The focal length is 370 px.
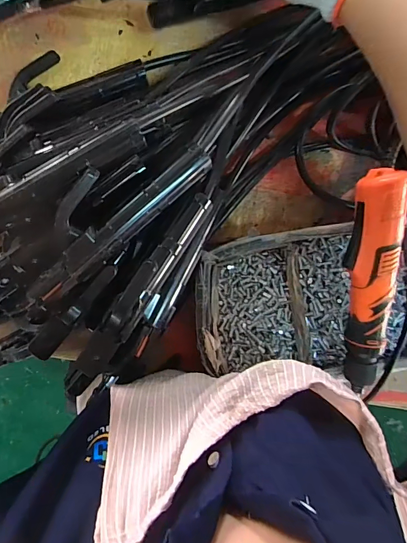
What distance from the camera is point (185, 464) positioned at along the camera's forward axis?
0.23m

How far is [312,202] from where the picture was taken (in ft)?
1.51

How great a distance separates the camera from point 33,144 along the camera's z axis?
32.0cm

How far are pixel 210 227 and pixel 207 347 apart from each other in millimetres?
130

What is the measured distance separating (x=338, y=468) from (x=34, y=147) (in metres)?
0.34

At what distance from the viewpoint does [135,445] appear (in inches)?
10.50

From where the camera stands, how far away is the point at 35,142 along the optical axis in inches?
12.62

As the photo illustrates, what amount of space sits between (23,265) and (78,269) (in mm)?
70

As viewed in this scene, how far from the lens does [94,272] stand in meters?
0.32

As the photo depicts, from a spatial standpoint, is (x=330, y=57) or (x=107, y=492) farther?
(x=330, y=57)

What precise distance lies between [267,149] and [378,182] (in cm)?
12.8

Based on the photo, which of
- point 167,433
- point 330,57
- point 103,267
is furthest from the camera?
point 330,57

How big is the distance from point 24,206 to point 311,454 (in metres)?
0.28

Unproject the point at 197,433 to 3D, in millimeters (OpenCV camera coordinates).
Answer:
(-6, 110, 256)

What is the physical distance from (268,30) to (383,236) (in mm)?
239

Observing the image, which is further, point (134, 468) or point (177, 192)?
point (177, 192)

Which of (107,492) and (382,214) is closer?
(107,492)

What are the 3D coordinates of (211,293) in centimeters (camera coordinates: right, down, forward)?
(0.5, 2.4, 41.0)

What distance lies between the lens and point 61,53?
390 mm

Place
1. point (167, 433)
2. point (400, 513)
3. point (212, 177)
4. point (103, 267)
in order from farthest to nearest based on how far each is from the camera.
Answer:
1. point (212, 177)
2. point (103, 267)
3. point (167, 433)
4. point (400, 513)

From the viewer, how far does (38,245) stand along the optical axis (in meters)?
0.33

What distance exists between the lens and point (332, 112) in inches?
15.76

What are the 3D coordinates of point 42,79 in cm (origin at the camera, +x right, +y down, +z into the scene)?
(-17.8, -21.1, 38.9)
